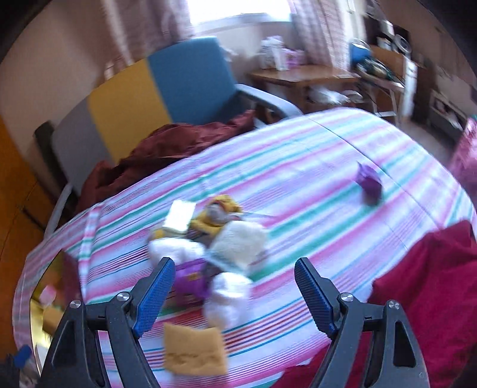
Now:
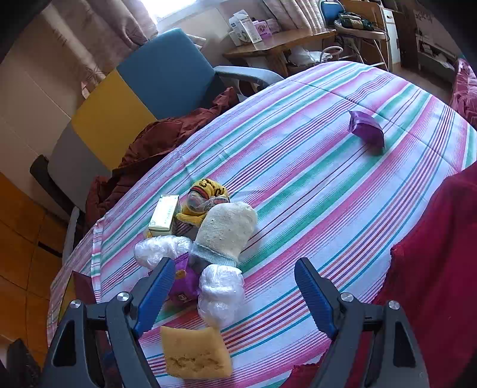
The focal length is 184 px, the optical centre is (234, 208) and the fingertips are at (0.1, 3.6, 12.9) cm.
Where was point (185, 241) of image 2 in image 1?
[200, 248]
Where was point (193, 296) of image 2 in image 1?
[199, 298]
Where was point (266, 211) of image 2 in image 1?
[275, 235]
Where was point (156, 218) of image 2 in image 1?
[170, 220]
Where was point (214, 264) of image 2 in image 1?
[227, 272]
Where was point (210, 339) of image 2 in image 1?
[213, 339]
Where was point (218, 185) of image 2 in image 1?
[235, 203]
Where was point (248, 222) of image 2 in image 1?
[260, 241]
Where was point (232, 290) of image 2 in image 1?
[241, 297]
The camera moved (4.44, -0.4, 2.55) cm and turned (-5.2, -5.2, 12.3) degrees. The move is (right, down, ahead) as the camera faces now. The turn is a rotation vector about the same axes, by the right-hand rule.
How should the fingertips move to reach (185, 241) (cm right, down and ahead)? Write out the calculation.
In image 1: (200, 248)
Lens distortion: small
With the camera's turn undone = (200, 248) rotated by (5.2, 5.2, -12.3) degrees = (225, 235)
Disparity in x = 225 - 185 = 40 px
Pixels from centre = 225 - 234 = -9 px
Depth = (focal length * move right - pixels from centre * move ahead) / disparity = (184 * 4.44 - (-9) * 2.55) / 40 = (816.96 - (-22.95)) / 40 = 839.91 / 40 = 21.0 cm
Right of the camera ≈ -5.8 cm
Down from the camera ≈ 4.0 cm
Offset = (right, down, depth) - fingertips = (-5.8, 4.0, 21.0) - (0.1, 3.6, 12.9) = (-5.9, 0.4, 8.1) cm
If I closed now, would that point be between the fingertips? no
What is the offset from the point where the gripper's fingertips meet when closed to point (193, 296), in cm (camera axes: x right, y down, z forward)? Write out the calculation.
In image 1: (199, 298)
Lens distortion: too large to triangulate
Estimated depth ≈ 18.3 cm
Right of the camera ≈ -4.6 cm
Down from the camera ≈ 9.8 cm
Offset = (right, down, depth) - fingertips = (-4.6, 9.8, 18.3) - (0.1, 3.6, 12.9) = (-4.7, 6.2, 5.4) cm
If I closed now, would that point be between the fingertips? no
